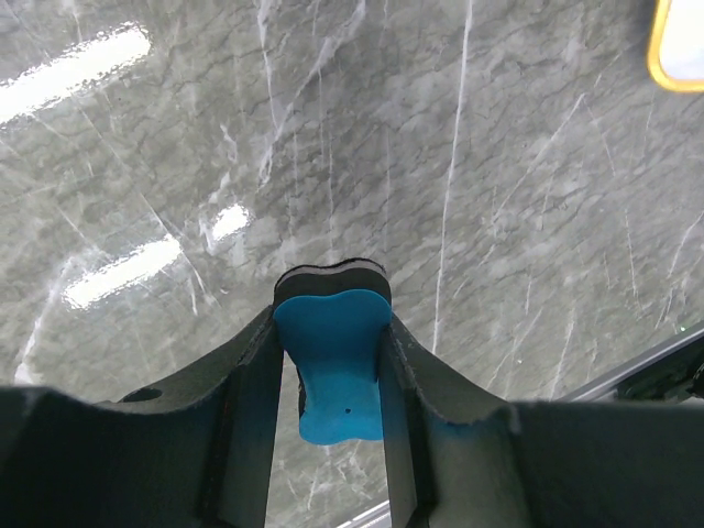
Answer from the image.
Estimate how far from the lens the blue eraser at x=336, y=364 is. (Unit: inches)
It's 5.4 in away.
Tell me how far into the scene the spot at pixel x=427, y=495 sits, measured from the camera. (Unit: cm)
It's 6.5 cm away.
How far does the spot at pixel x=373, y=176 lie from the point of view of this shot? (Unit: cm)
Estimated at 24.8 cm.
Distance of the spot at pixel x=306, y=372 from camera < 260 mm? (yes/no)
Yes.
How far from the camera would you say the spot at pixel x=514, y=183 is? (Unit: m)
Its depth is about 0.276 m.
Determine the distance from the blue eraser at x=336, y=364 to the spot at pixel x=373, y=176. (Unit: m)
Roughly 0.139 m in a straight line.
